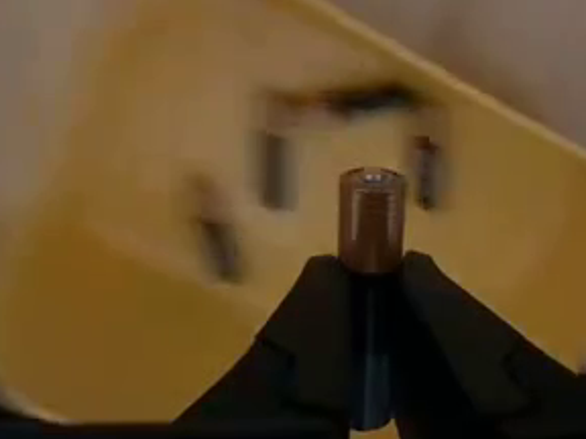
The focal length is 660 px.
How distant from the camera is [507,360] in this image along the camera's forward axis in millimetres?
70

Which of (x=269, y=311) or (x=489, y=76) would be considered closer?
(x=489, y=76)

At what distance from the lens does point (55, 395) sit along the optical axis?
0.642 feet

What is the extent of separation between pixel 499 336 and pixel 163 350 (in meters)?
0.178

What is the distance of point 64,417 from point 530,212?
0.188 meters

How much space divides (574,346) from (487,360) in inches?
8.13

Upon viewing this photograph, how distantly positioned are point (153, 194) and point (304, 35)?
0.082m

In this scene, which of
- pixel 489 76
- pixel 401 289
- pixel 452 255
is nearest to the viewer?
pixel 401 289

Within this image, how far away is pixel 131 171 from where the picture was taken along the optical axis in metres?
0.245

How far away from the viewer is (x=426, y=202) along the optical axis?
0.262 m

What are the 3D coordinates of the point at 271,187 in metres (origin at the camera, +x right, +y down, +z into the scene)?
(-0.008, -0.012, 0.254)

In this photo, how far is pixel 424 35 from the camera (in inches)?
9.07

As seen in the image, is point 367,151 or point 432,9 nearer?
point 432,9

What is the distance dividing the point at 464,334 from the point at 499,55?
0.608 ft

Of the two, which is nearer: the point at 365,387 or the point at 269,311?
the point at 365,387

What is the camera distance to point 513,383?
0.065 metres

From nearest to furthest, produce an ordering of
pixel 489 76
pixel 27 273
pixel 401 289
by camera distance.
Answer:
pixel 401 289, pixel 27 273, pixel 489 76

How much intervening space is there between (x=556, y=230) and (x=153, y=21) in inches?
7.04

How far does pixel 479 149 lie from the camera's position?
0.254 meters

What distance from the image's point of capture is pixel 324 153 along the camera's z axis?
248mm

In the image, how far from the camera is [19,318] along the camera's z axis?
201 millimetres

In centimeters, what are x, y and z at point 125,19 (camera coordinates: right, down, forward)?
(-5.6, -6.7, 21.8)

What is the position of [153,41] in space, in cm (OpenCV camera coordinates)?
(-4.8, -6.1, 22.2)
